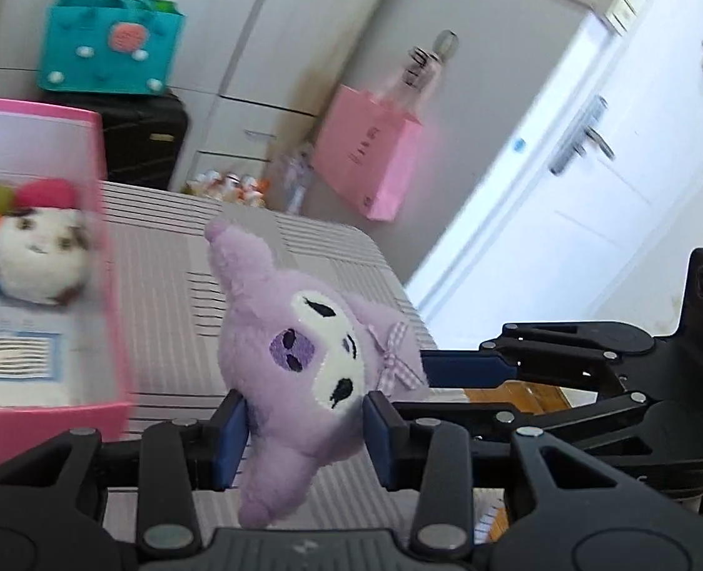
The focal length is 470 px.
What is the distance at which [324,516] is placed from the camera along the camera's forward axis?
298 millimetres

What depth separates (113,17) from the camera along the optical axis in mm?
719

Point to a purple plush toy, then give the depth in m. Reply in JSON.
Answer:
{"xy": [299, 358], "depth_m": 0.153}

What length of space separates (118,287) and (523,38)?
0.925 meters

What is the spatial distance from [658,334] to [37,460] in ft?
5.927

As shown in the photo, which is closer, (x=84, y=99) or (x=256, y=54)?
(x=84, y=99)

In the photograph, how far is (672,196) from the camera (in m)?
1.302

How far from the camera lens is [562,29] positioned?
776 mm

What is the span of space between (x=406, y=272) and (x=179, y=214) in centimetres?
71.6

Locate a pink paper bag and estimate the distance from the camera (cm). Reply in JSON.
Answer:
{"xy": [368, 157], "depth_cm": 111.1}

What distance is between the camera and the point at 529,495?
0.074 m

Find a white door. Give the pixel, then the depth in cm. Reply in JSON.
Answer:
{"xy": [612, 171], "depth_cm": 108.0}

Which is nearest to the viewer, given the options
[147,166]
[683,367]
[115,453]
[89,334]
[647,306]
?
[115,453]

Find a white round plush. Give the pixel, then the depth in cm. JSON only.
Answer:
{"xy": [40, 255], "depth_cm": 25.1}

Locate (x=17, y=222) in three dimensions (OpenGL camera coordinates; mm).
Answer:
(-217, 43, -247)

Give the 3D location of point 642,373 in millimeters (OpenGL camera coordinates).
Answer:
(138, -40, -187)

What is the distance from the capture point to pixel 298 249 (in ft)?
1.751

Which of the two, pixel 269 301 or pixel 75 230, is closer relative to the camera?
pixel 269 301

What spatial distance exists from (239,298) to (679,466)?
0.172 metres

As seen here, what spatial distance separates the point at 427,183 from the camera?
41.76 inches

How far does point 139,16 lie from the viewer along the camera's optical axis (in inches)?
29.57
